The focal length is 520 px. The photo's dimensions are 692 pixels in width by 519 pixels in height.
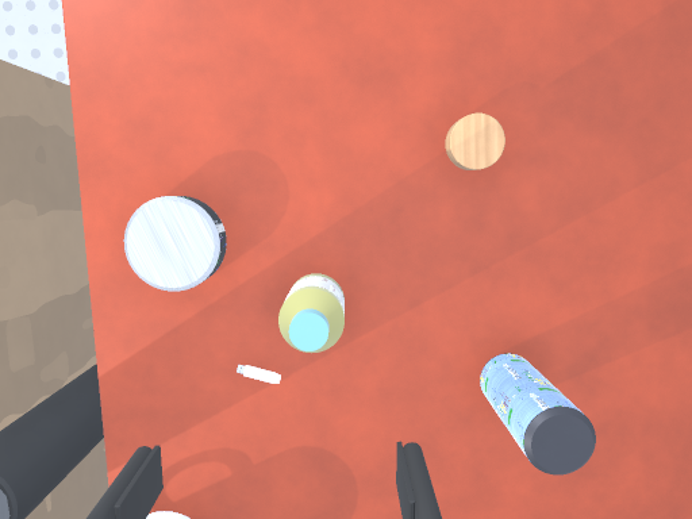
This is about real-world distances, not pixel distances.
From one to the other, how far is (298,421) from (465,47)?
38.6 cm

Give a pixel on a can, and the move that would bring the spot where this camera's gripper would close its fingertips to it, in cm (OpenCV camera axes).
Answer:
[538, 415], offset (15.9, 5.5, 23.1)

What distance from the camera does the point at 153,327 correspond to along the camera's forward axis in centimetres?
50.7

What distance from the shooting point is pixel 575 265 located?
0.500 meters

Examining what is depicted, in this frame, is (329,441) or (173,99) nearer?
(173,99)

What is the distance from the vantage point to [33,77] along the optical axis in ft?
3.021

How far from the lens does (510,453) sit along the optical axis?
0.524 meters

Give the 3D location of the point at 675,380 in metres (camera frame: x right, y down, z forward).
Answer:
(0.323, 0.119, 0.515)

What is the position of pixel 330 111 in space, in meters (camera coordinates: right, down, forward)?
(-0.014, -0.135, 0.480)

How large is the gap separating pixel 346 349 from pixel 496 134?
0.794 ft

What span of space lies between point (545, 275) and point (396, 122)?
20.2 centimetres

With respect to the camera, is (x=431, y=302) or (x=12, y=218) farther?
(x=12, y=218)

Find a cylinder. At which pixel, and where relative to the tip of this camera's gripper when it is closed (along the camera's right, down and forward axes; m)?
(475,142), offset (0.133, -0.162, 0.311)

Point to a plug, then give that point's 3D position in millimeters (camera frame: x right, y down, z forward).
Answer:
(258,373), at (-84, 110, 506)

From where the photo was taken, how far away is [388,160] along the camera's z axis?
1.595ft

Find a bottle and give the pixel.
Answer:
[312,314]

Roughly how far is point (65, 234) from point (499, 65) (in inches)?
34.44

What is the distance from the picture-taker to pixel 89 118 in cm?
48.1

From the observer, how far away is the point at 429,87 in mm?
478

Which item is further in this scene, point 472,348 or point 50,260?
point 50,260

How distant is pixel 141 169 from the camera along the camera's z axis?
487mm
